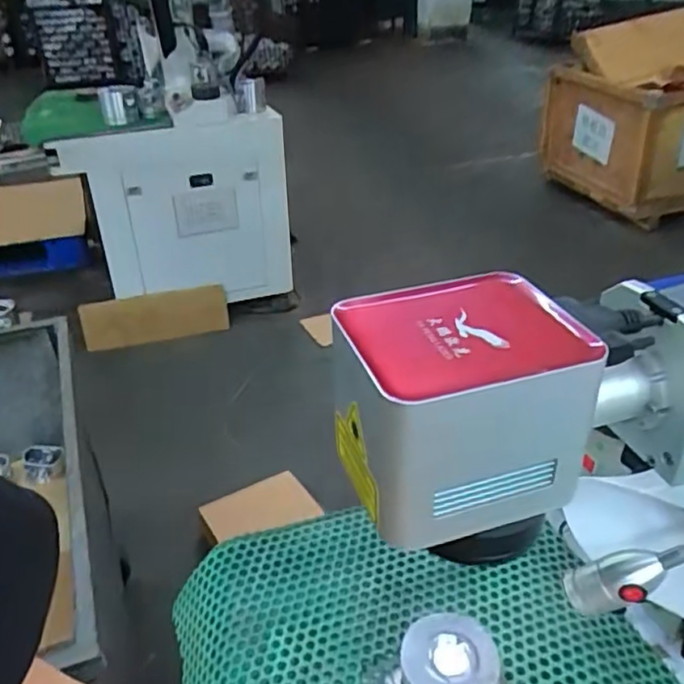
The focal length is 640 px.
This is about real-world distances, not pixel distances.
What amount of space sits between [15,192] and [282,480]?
5.642ft

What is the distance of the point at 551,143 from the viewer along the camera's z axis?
2425 mm

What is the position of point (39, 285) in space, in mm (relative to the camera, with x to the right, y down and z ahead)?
(-1141, -212, 2423)

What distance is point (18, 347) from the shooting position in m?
1.19

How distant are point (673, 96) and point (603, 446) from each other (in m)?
1.91

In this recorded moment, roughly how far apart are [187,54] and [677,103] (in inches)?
61.63

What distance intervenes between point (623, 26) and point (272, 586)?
2453 millimetres

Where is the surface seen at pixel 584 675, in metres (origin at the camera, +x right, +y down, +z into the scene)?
(0.205, 0.281, 0.542)

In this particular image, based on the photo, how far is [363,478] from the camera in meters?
0.34

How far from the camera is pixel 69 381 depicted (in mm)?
1223

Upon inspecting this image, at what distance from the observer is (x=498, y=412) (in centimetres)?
31.3

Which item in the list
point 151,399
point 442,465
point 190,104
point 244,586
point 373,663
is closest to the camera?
point 442,465

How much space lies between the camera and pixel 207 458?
1.73 metres

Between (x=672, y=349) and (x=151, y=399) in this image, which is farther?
(x=151, y=399)

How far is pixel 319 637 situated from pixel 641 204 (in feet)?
7.00

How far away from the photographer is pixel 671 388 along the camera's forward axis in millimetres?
380

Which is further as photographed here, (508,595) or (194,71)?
(194,71)

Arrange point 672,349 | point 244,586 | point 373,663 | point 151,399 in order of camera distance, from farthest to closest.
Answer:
point 151,399, point 244,586, point 373,663, point 672,349

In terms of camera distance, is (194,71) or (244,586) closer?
(244,586)

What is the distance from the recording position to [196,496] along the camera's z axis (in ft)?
5.43

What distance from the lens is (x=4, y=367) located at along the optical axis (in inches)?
47.12

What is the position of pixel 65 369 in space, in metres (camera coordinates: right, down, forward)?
(-0.515, 0.052, 1.195)

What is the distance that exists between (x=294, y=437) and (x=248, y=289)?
22.80 inches
